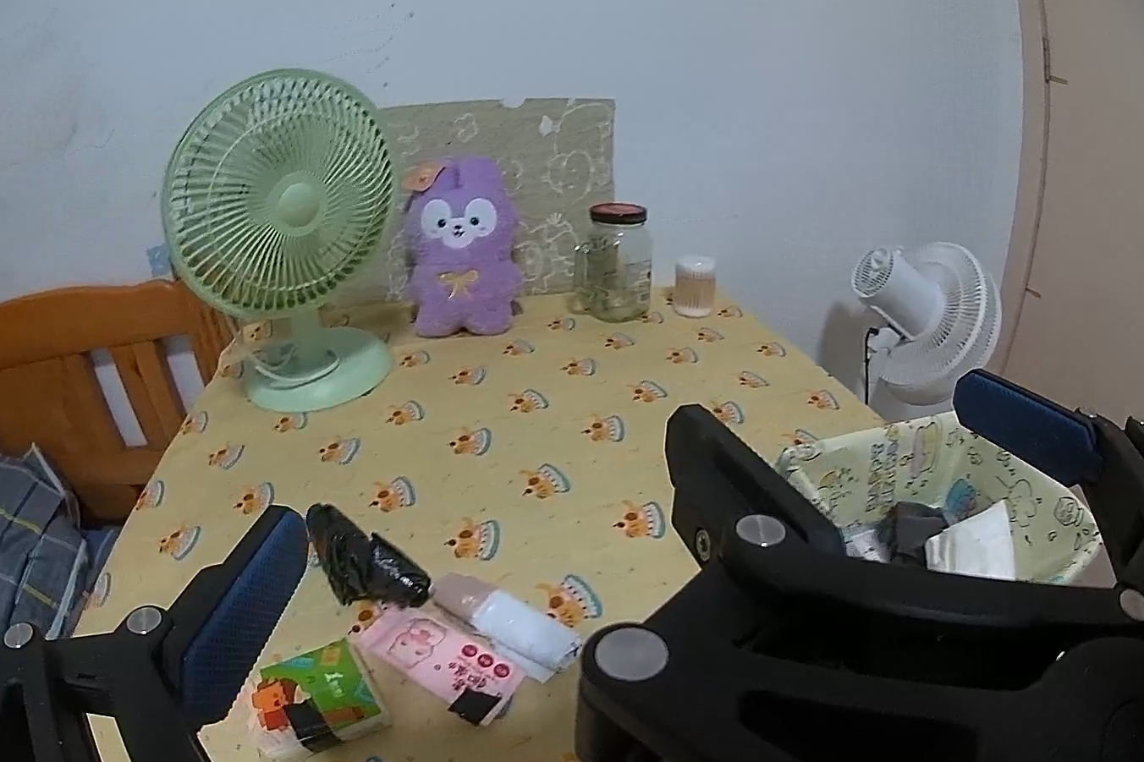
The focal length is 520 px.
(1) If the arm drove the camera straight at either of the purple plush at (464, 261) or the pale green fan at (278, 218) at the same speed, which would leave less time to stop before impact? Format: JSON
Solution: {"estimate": "the pale green fan"}
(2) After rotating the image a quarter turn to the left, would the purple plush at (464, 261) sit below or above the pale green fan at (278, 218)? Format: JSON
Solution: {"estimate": "above"}
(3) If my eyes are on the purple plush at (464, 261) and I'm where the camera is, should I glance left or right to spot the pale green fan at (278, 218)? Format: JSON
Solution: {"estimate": "left"}
